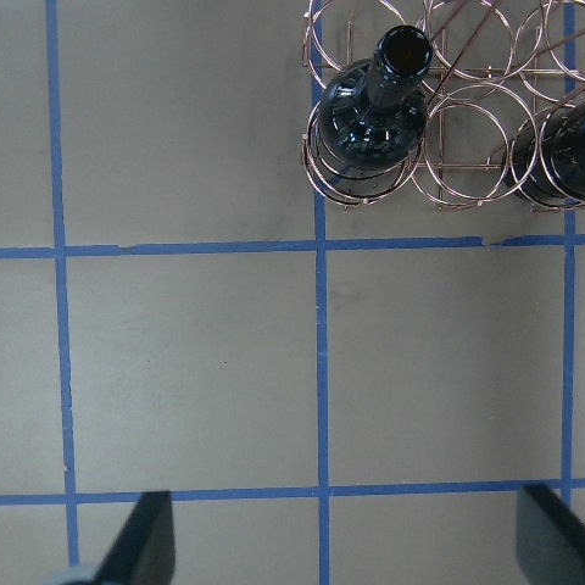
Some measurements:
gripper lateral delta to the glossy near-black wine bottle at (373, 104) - Right by 31 mm.
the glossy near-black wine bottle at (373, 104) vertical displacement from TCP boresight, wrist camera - Up by 153 mm.
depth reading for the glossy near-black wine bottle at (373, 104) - 330 mm.
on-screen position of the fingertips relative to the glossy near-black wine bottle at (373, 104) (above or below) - Below.
